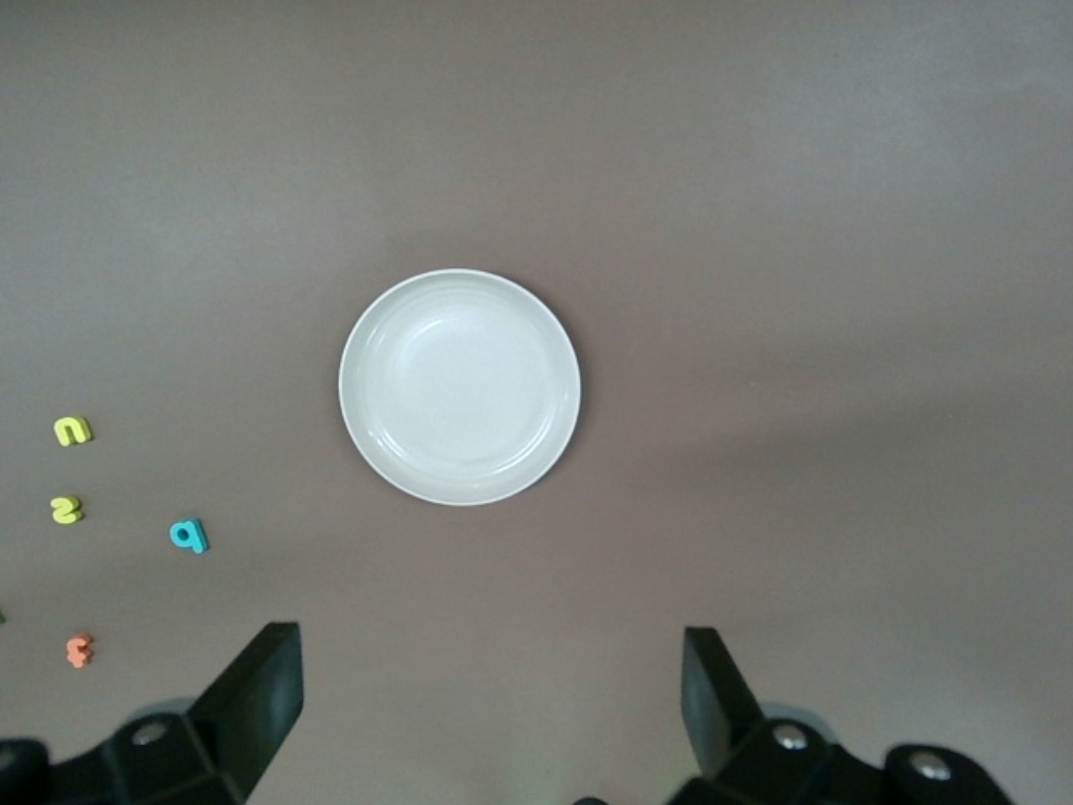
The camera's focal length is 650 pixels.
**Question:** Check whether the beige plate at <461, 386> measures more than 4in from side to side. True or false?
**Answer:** True.

